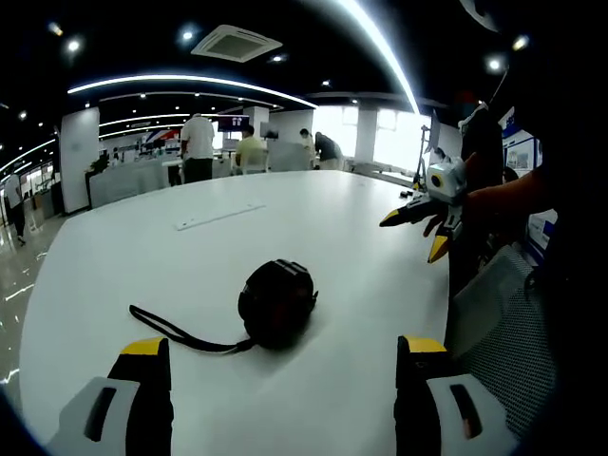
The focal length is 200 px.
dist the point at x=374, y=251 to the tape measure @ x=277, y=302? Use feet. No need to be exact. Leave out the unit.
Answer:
1
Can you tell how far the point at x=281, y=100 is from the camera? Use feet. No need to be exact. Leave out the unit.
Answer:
17
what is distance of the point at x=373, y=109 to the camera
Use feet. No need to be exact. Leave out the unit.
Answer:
14
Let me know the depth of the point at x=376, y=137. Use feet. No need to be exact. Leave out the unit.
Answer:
15
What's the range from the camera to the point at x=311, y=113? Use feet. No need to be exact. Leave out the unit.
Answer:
18
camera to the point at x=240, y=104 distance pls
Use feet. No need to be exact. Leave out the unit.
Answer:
18
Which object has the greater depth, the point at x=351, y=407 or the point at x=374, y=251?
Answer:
point at x=374, y=251
